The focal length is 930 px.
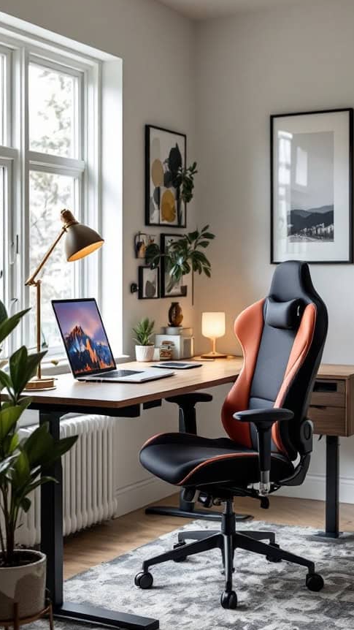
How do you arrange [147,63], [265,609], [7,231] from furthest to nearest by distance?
[147,63], [7,231], [265,609]

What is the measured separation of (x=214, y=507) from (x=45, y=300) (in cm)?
142

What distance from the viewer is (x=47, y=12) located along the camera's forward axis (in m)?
4.13

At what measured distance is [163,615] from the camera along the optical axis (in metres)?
3.25

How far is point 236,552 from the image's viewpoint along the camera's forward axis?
4.02m

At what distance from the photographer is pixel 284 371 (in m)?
3.68

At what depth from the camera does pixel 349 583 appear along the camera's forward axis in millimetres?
3601

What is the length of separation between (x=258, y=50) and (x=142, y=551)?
2.86m

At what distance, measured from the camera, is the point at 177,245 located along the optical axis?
506cm

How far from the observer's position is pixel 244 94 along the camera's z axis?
5305 mm

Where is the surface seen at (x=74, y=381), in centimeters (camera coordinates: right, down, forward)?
(-42, 27, 377)

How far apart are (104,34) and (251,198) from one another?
1279 millimetres

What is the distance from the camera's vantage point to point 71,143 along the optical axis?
15.4 ft

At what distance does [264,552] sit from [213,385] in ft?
2.30

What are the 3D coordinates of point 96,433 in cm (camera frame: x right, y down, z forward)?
(-38, 56, 439)

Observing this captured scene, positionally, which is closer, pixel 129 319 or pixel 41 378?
pixel 41 378

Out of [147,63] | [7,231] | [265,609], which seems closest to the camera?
[265,609]

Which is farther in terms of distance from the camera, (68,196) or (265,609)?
(68,196)

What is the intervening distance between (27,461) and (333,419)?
1.96 metres

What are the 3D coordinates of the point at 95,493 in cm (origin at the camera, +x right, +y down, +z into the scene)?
(-39, 85, 440)

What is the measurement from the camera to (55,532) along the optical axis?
3.18m

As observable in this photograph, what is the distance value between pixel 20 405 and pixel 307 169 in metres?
2.73
